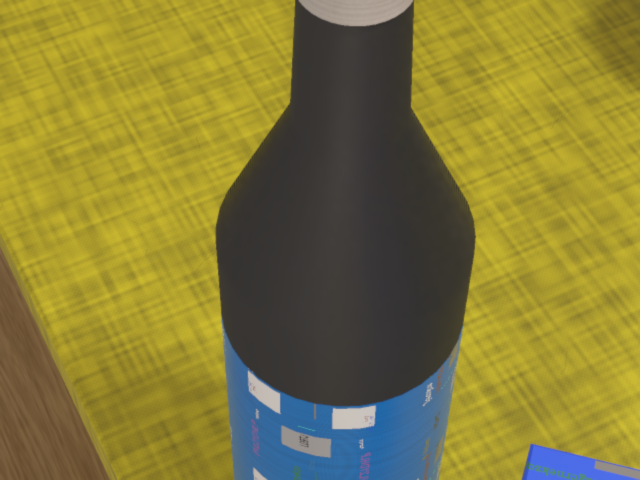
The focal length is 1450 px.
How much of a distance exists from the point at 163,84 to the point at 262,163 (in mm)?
326

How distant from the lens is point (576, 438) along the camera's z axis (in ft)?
1.952

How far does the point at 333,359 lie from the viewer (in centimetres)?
41.0

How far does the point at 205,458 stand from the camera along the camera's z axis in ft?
1.928

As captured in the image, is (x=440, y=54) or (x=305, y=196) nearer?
(x=305, y=196)

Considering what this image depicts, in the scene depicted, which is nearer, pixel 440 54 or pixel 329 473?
pixel 329 473

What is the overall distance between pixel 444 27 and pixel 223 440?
25.9 cm

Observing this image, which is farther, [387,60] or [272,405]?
[272,405]

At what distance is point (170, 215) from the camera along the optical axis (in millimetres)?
662

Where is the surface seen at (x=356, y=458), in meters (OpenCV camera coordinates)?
(0.011, 0.069, 0.456)

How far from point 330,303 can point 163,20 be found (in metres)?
0.375

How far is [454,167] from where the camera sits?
0.681m

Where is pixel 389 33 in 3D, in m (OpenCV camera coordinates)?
(0.016, -0.049, 0.343)

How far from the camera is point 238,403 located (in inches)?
18.34

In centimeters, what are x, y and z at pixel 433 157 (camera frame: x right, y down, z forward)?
(3.1, -2.3, 39.6)

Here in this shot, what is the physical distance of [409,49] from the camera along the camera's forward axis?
35.6 centimetres

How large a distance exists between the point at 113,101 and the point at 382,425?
1.026 ft

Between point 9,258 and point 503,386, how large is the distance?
0.760ft

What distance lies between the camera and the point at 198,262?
64.7 centimetres

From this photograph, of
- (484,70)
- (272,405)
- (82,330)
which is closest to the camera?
(272,405)

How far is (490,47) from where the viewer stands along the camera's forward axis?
2.390 feet

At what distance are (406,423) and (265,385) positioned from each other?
47 millimetres

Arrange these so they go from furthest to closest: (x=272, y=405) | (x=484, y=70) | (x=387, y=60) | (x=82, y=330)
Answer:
(x=484, y=70)
(x=82, y=330)
(x=272, y=405)
(x=387, y=60)
